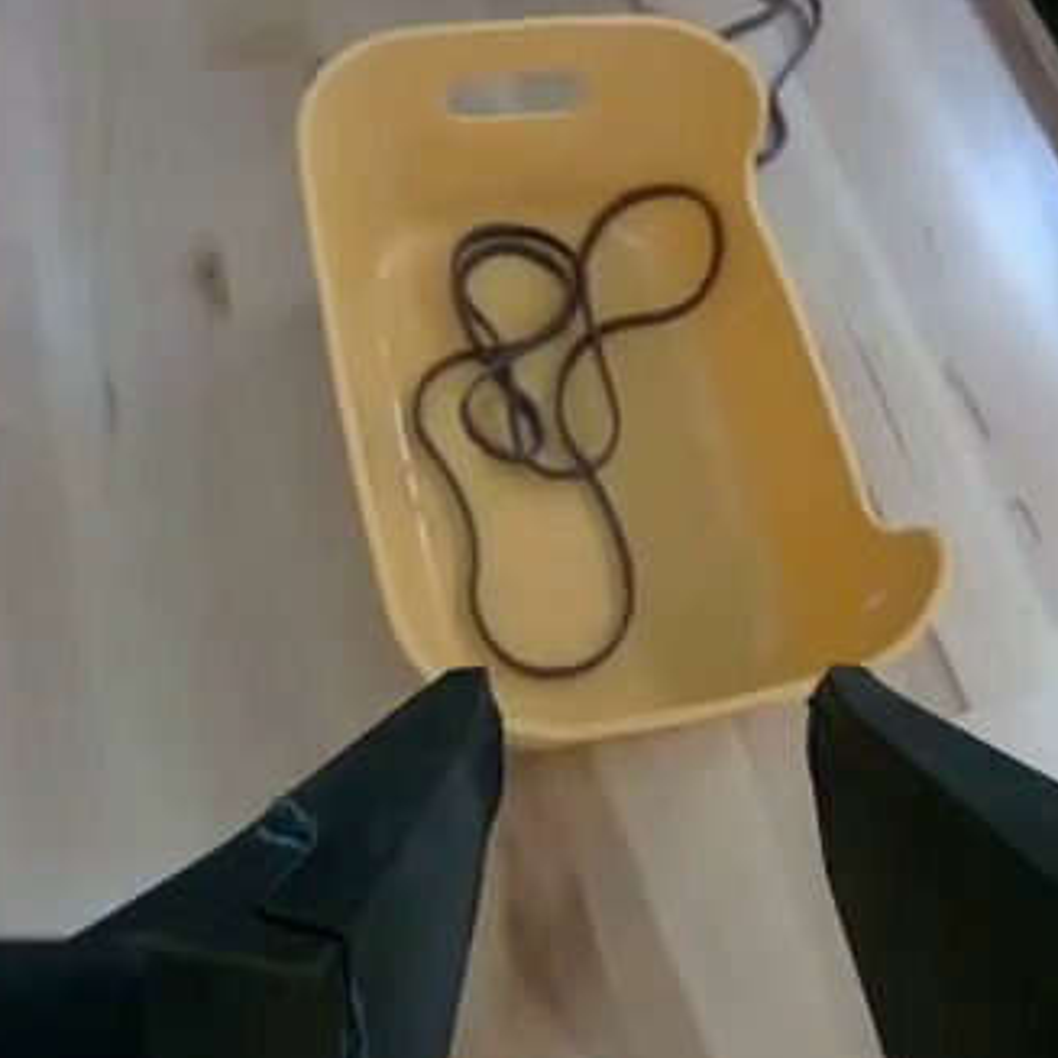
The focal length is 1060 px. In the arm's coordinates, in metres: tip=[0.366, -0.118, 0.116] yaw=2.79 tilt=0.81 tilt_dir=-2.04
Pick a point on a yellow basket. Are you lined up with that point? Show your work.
Yellow basket: pixel (787, 587)
Spot straight below the gripper: (546, 880)
Gap right in the image ≈ 0.053 m
Gap up in the image ≈ 0.063 m
Image right, in the arm's axes = (cos(yaw), sin(yaw)) = (cos(2.79), sin(2.79)) = (-0.939, 0.344)
Image up, in the arm's axes = (-sin(yaw), cos(yaw)) = (-0.344, -0.939)
Move = gap right × image right + gap up × image up = 0.053 × (-0.939, 0.344) + 0.063 × (-0.344, -0.939) = (-0.071, -0.041) m
Goal = tip + move = (0.366, -0.118) + (-0.071, -0.041) = (0.295, -0.159) m
Length of the move = √((-0.071)² + (-0.041)²) = 0.082 m
Lined up (within 0.02 m)? 0.082 ≥ 0.02, so no
